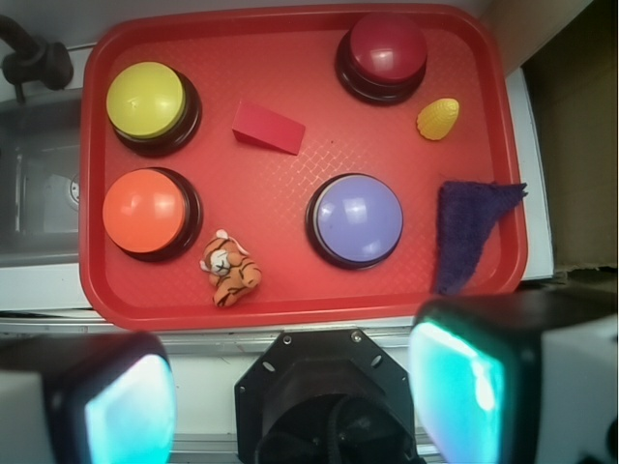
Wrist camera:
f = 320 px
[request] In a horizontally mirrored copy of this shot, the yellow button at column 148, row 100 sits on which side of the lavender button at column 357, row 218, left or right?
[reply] right
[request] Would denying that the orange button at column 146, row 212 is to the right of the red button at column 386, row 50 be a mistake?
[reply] no
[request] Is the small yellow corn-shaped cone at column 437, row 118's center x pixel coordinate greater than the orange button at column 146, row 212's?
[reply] yes
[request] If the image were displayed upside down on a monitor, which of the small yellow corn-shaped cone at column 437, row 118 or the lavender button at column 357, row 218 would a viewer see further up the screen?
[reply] the lavender button
